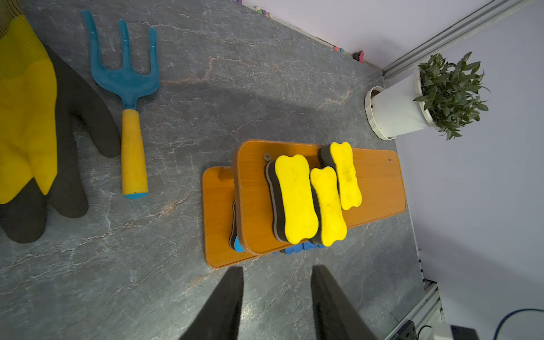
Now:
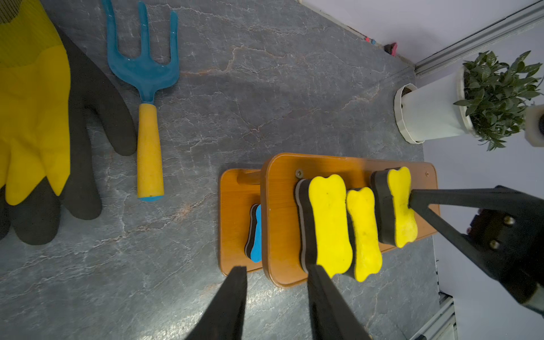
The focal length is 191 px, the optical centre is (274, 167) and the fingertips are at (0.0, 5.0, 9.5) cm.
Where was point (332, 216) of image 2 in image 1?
[297, 189]
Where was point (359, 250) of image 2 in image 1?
[324, 219]
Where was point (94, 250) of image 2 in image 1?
[81, 248]
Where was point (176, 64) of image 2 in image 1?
[156, 74]
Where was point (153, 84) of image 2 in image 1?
[135, 92]
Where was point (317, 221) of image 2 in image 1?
[284, 193]
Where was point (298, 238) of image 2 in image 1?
[270, 212]
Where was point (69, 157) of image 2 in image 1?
[56, 159]
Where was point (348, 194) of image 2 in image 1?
[311, 171]
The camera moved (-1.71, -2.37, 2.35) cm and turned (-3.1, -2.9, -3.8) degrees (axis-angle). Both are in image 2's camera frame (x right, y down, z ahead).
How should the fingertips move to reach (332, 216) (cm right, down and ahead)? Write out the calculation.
In image 1: (297, 189)
Lens distortion: small
With the camera's turn undone = (297, 189) rotated by (3.1, 2.9, 3.8) degrees = (306, 181)
Shift in y = 181 - 216 = -35 px
Pixels from centre = 181 - 167 = 14 px
Depth = (focal length * move down - pixels from centre * move ahead) / shift = (191 * (-2.37) - 14 * 2.35) / (-35) = (-452.67 - 32.9) / (-35) = -485.57 / (-35) = 13.9 cm
Right of the camera: about 4.2 cm
Down from the camera: about 3.3 cm
From the fingertips = (right, down, depth) - fingertips = (4.2, 3.3, 13.9) - (0.0, 5.0, 9.5) = (4.2, -1.7, 4.4) cm
Between the fingers? no
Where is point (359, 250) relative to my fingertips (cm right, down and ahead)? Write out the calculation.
In image 1: (324, 219)
Lens distortion: small
With the camera's turn undone = (324, 219) rotated by (3.1, 2.9, 3.8) degrees = (330, 212)
Shift in y = 212 - 250 = -38 px
Pixels from centre = 212 - 167 = 45 px
Depth = (focal length * move down - pixels from centre * move ahead) / shift = (191 * (-2.37) - 45 * 2.35) / (-38) = (-452.67 - 105.75) / (-38) = -558.42 / (-38) = 14.7 cm
Right of the camera: about 6.5 cm
Down from the camera: about 6.0 cm
From the fingertips = (right, down, depth) - fingertips = (6.5, 6.0, 14.7) - (0.0, 5.0, 9.5) = (6.5, 1.0, 5.2) cm
Between the fingers? no
